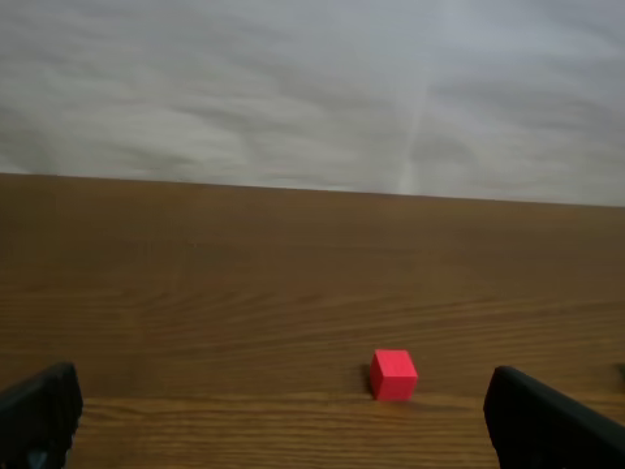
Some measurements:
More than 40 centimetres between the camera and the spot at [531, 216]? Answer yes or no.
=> Yes
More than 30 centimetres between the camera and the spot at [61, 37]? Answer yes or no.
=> Yes
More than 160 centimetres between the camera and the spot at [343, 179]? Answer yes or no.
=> No
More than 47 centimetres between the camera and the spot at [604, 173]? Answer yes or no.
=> Yes
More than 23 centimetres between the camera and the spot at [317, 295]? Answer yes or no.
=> Yes
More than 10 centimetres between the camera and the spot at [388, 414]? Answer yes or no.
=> Yes
